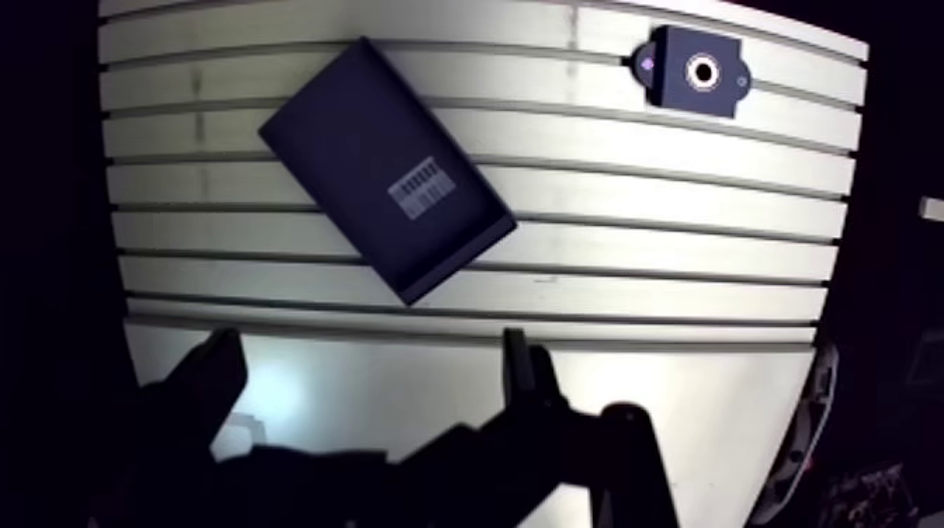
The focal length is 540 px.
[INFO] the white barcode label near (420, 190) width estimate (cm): 4.8
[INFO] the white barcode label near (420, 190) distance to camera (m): 0.474
